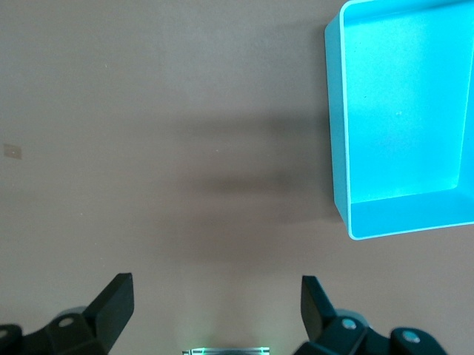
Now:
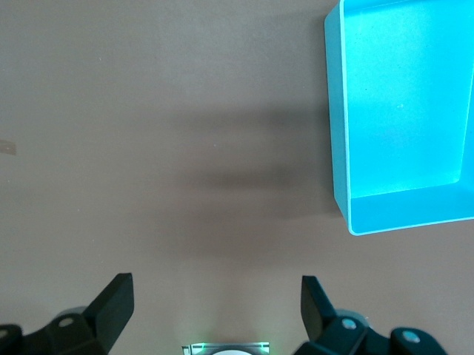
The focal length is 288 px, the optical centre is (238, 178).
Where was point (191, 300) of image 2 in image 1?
[192, 304]
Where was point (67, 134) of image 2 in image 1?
[71, 139]
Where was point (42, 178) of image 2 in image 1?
[46, 182]
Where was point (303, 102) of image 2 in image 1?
[304, 109]
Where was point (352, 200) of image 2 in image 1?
[352, 205]
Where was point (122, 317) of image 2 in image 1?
on the gripper
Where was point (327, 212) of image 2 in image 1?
[327, 217]
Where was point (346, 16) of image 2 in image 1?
[346, 26]
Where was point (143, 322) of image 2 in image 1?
[143, 327]
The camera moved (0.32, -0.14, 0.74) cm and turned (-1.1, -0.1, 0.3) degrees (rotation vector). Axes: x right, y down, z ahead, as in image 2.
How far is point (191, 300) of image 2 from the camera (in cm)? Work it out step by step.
In image 1: (192, 304)
Lens distortion: small
Corrected for the turn = (192, 304) rotated by (1.1, 0.1, -0.3) degrees = (194, 298)
Shift in x = 194 - 191 = 3 px, too small to triangulate
Depth ~ 60.0 cm
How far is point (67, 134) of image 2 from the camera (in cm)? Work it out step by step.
In image 1: (71, 139)
Lens distortion: small
Corrected for the turn = (71, 139) rotated by (1.1, 0.1, -0.3) degrees = (71, 134)
Shift in x = 71 - 67 = 4 px, too small to triangulate
Depth ~ 47.8 cm
